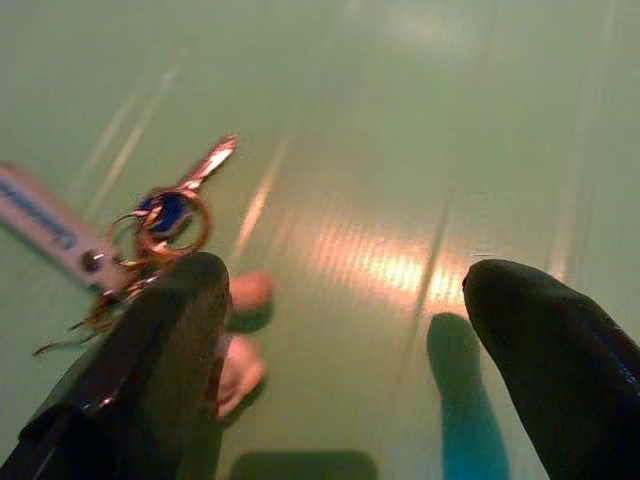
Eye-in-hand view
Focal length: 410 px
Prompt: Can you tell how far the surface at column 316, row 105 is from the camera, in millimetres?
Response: Approximately 164 mm.

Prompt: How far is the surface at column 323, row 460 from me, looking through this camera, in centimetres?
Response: Approximately 10.9 cm.

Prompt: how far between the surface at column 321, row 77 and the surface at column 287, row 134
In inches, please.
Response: Approximately 1.3 in.

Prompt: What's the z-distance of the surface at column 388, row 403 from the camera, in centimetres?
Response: Approximately 11.6 cm.

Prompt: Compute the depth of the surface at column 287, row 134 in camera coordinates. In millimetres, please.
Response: Approximately 156 mm.

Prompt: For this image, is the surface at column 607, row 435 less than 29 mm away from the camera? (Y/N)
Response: N.

